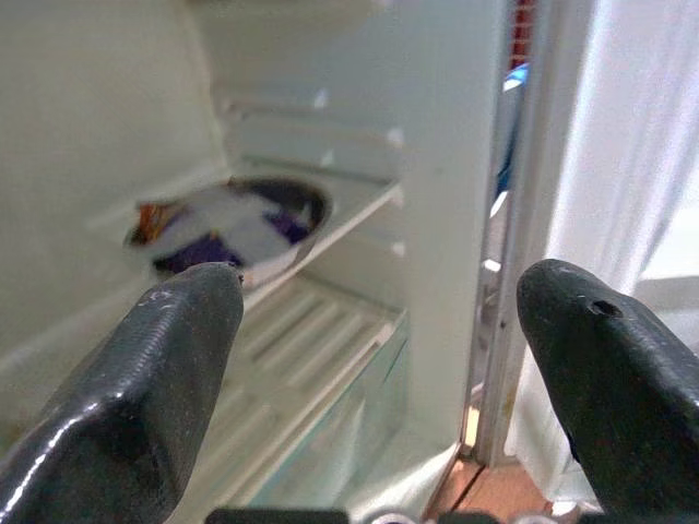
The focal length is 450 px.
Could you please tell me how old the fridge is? I'm sorry, but the fridge's age can't be told from this photo.
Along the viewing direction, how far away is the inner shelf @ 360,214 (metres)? 0.418 m
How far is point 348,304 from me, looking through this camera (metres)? 0.573 m
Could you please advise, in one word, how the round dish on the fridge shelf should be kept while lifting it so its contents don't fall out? Level
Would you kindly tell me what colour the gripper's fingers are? Shiny black
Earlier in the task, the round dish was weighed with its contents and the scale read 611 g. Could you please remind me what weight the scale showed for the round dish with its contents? The scale showed 611 g for the dish with its contents.
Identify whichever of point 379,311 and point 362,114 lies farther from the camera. Point 379,311
